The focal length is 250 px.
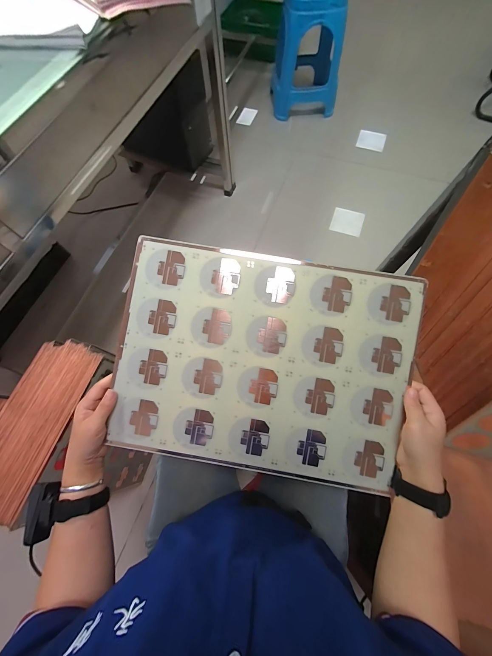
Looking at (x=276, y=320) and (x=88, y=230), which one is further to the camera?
(x=88, y=230)

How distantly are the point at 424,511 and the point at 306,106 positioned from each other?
1.83 meters

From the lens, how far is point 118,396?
386mm

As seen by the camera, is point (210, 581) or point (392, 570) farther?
point (392, 570)

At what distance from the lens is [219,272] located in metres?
0.39

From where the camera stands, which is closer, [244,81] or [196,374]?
[196,374]

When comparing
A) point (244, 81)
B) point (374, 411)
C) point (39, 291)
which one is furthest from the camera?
point (244, 81)

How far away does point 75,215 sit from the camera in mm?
1135

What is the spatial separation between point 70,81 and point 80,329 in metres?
0.78

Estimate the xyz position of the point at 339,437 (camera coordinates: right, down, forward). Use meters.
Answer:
(0.143, 0.167, 0.379)

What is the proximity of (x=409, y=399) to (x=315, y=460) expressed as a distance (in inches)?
6.51

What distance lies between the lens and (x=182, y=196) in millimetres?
1227

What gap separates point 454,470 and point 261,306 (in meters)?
0.54

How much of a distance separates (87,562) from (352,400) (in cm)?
42.7

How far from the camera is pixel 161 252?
39.3 cm

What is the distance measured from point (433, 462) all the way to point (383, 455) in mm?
64

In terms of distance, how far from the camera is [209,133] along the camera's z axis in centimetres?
114.3

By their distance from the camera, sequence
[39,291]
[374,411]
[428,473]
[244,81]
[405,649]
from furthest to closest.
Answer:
[244,81], [39,291], [374,411], [428,473], [405,649]

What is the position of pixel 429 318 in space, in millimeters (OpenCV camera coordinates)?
(462, -24, 623)

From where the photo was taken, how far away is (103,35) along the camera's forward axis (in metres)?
0.46

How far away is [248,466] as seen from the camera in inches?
15.03

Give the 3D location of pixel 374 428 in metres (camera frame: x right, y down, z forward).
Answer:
(0.195, 0.152, 0.374)

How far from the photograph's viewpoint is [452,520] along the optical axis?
0.48 metres
